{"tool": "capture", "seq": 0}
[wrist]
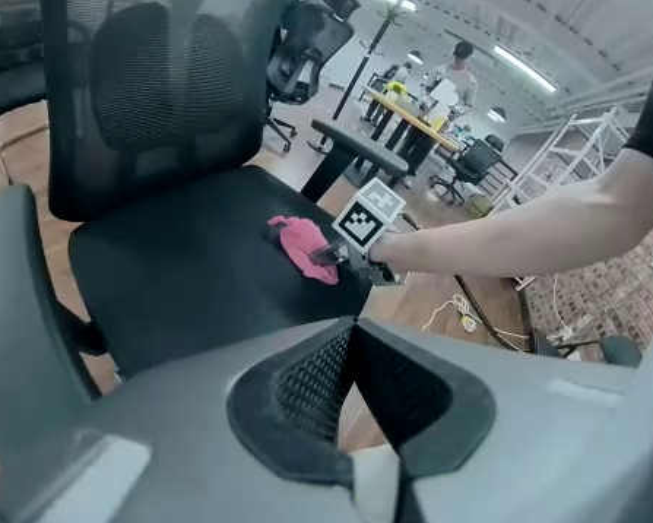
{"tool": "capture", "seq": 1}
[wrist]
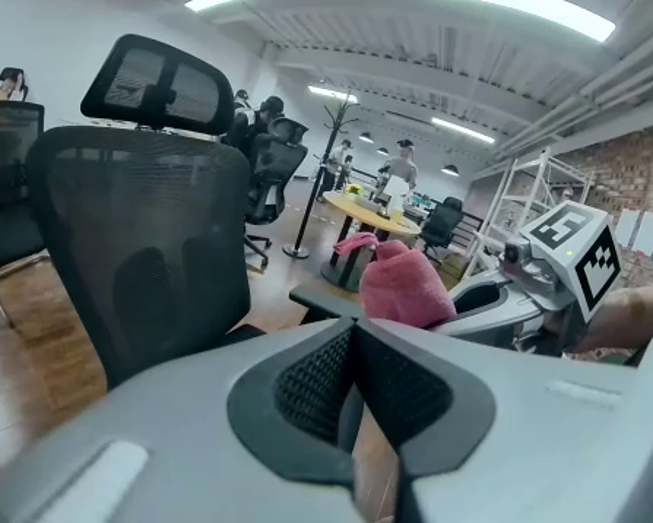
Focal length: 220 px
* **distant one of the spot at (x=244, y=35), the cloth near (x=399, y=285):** the spot at (x=244, y=35)
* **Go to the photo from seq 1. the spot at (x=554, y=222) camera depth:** 6.0 inches
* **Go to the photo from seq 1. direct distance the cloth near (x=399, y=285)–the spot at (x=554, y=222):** 6.9 inches
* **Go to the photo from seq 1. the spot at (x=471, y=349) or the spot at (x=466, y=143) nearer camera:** the spot at (x=471, y=349)
